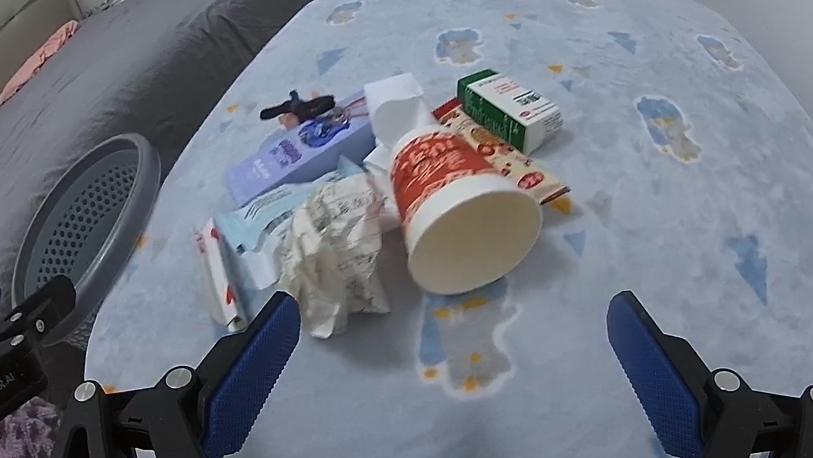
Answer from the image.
[request] Do you think the paper cup at pixel (470, 225) or the purple box at pixel (307, 152) is closer to the camera?
[A] the purple box
[B] the paper cup
[reply] [B] the paper cup
[request] width of the paper cup at pixel (470, 225)?
[A] 267 mm
[B] 102 mm
[C] 165 mm
[D] 63 mm
[reply] [D] 63 mm
